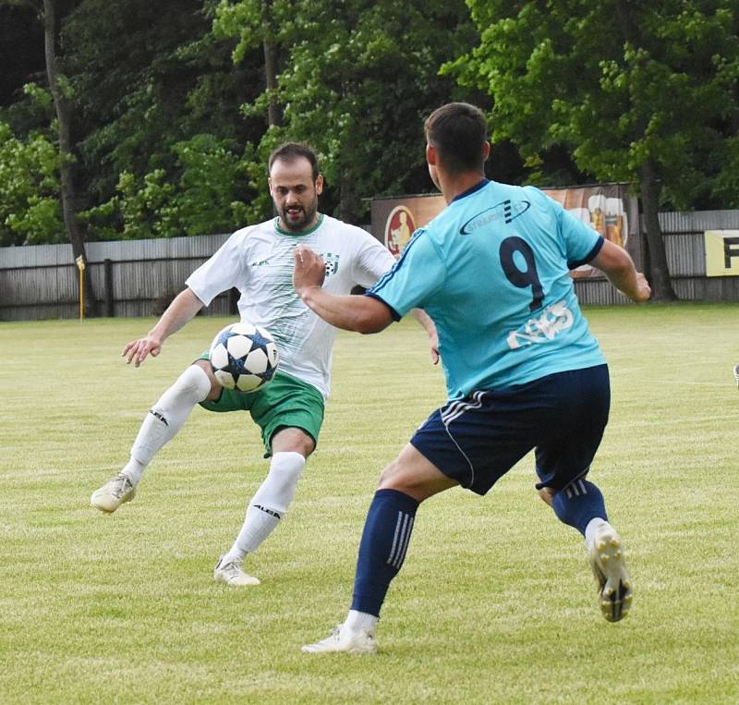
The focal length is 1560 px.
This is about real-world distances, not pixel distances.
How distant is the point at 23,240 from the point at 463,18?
18.4 metres

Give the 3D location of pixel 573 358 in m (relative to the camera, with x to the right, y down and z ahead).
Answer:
(0.73, 0.02, 5.56)

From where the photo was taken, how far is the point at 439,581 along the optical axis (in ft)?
22.1

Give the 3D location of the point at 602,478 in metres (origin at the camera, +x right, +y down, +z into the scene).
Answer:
(1.48, 0.80, 9.90)

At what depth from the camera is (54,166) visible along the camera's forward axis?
51594 millimetres

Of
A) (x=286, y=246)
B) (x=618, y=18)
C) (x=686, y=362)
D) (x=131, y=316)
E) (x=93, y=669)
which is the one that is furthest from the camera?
(x=131, y=316)

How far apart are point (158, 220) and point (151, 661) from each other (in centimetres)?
4805

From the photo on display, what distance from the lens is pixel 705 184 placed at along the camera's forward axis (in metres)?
42.3

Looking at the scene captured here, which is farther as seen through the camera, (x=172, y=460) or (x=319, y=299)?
(x=172, y=460)

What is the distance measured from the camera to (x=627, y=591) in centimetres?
544

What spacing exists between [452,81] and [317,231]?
40439mm

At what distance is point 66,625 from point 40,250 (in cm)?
4618

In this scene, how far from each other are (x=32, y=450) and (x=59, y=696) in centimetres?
755

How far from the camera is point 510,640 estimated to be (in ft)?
18.4

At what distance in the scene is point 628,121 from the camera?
39.4 m

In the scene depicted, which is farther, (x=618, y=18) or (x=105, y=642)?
(x=618, y=18)

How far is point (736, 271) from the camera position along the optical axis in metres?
39.9

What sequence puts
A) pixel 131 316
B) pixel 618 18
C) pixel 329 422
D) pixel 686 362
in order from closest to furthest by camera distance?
pixel 329 422 → pixel 686 362 → pixel 618 18 → pixel 131 316

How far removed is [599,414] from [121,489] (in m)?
2.79

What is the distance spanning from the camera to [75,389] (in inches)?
734

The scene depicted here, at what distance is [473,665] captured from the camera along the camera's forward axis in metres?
5.24

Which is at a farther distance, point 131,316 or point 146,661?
point 131,316

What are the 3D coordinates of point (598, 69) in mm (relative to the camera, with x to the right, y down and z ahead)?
(5933, -7335, 40500)
